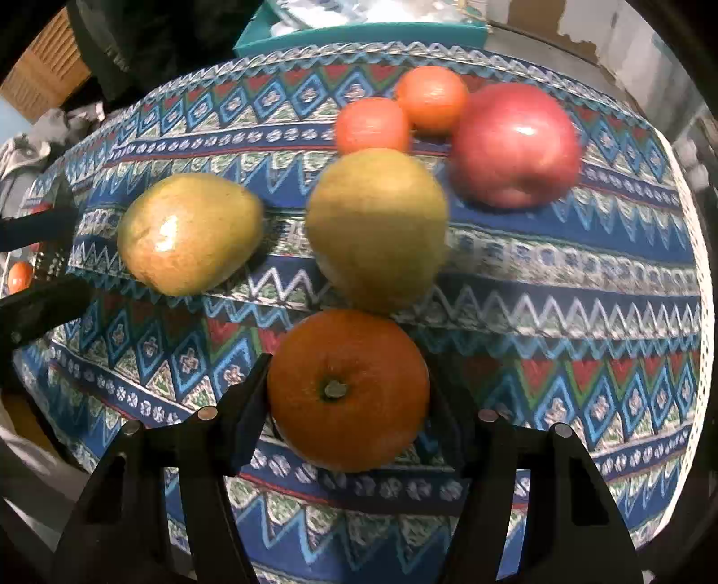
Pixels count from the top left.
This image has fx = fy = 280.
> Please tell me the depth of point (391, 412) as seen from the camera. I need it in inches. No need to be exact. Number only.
3
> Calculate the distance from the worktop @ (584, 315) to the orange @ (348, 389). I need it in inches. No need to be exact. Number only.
6
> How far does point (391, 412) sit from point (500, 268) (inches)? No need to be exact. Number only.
4
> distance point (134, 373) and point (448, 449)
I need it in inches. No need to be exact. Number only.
8
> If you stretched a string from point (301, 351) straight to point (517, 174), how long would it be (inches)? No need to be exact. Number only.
5
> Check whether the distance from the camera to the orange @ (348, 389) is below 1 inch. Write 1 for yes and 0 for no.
0
